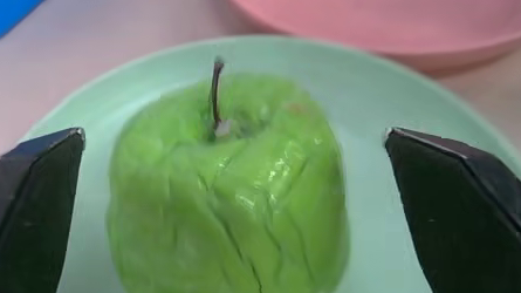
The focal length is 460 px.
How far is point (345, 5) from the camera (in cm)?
26.3
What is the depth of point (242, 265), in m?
0.097
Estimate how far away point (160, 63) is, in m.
0.218
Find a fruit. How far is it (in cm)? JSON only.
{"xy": [227, 227], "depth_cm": 9.5}
